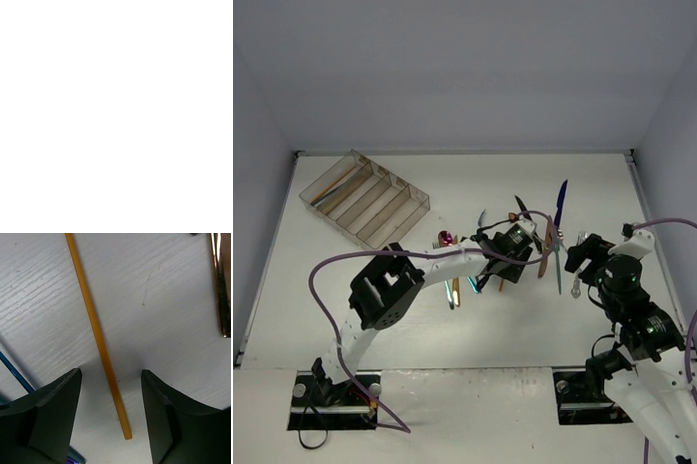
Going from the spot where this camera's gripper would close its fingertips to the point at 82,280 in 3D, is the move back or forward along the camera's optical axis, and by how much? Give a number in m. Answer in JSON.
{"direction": "back", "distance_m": 0.020}

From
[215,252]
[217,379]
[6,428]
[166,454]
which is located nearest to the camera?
[6,428]

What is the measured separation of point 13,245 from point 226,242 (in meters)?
0.138

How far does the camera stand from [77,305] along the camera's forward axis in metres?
0.134

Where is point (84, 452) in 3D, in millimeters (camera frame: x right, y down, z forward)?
(-28, 94, 167)

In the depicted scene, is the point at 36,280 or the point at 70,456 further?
the point at 70,456

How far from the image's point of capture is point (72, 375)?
12.8 cm

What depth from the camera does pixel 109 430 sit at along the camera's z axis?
161 millimetres

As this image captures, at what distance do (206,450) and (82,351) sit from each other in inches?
4.29

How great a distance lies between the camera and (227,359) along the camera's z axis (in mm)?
146

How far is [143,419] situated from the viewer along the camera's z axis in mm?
159

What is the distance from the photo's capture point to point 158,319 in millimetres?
137

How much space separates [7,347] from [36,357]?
0.076 ft

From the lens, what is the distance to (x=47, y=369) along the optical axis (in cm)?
14.6

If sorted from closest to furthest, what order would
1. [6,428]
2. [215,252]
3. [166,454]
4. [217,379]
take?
[6,428] → [166,454] → [215,252] → [217,379]

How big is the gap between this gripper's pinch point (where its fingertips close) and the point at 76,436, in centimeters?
6.7

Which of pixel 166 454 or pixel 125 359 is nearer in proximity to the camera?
pixel 166 454

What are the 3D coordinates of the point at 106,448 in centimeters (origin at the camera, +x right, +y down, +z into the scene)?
(-0.8, 9.0, 16.6)

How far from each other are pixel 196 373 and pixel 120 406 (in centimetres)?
6.7

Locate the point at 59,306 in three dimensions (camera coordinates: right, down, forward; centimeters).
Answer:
(-4.0, -3.0, 13.4)

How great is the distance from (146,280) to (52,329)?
0.249 feet

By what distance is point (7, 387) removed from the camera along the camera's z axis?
0.150 metres

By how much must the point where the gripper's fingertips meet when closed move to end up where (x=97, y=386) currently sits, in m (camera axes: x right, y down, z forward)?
(-0.011, 0.011, 0.001)

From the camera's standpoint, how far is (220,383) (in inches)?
5.95

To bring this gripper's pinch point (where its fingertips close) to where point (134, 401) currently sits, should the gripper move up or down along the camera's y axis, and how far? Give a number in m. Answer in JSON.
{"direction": "down", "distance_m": 0.025}

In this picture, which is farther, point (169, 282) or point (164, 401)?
point (169, 282)

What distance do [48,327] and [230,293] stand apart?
13.1 cm
